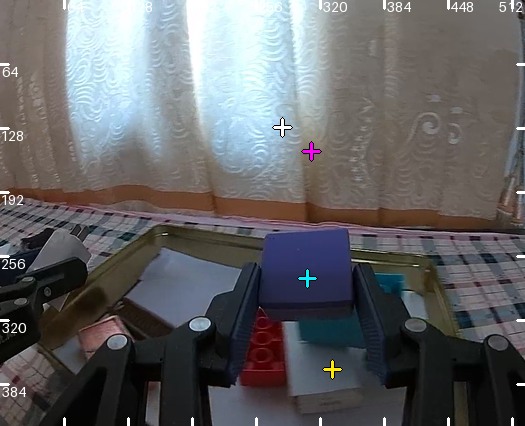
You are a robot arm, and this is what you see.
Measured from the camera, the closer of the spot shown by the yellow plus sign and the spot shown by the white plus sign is the spot shown by the yellow plus sign.
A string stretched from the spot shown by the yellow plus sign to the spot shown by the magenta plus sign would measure 0.293 meters.
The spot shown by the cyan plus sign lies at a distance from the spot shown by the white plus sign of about 0.283 meters.
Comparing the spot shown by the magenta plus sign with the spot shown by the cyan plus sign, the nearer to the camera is the spot shown by the cyan plus sign.
